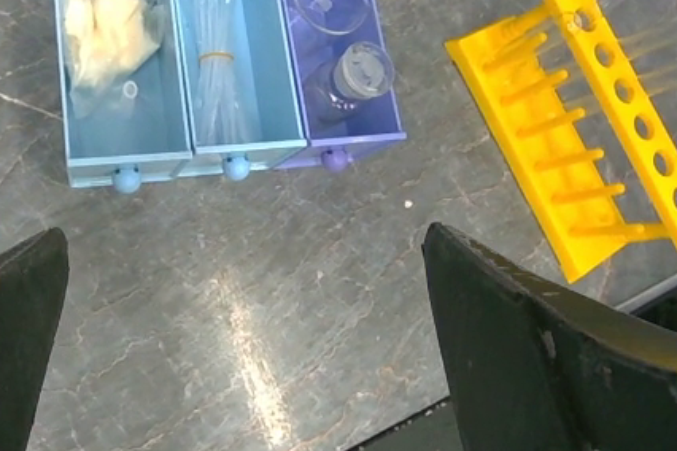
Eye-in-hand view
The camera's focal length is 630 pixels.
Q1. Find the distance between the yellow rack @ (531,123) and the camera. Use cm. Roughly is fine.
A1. 55 cm.

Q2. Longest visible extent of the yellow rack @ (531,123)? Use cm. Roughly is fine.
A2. 21 cm.

